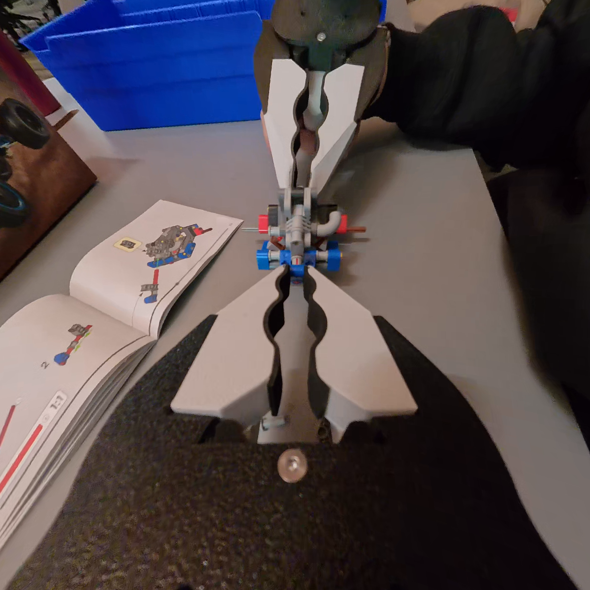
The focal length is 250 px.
Check: the open instruction booklet at pixel (127,287) nearer than 400 mm to camera? Write 1 for yes and 0 for no.
Answer: 1
How far back from the lens is pixel (55,349) in millimetres? Number only.
Answer: 172
Can you tell if the dark sleeve at pixel (477,80) is closer to the camera than the grey table at pixel (398,287)? Write 1 for yes and 0 for no.
Answer: 0
Which is nearer to us in this shot, pixel (477,219) or pixel (24,544)?
Answer: pixel (24,544)
how far apart pixel (420,39) and the dark sleeve at pixel (477,80)
Report lengths in millimetres. Number only.
Answer: 64
What distance is there between the open instruction booklet at pixel (127,287) and the grey table at pixel (398,287) in millimetres? Number only.
Answer: 216
